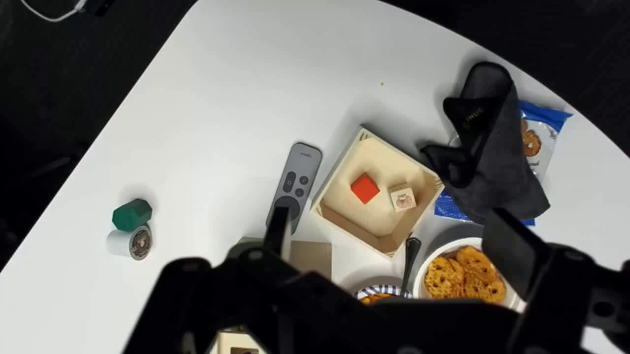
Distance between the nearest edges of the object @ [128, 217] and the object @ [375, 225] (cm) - 24 cm
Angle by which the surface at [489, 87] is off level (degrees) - 14°
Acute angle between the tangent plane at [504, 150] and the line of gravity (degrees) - 81°
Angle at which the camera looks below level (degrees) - 77°
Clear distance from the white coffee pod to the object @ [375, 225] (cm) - 25 cm
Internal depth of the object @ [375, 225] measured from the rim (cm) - 3 cm
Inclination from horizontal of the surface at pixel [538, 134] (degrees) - 5°
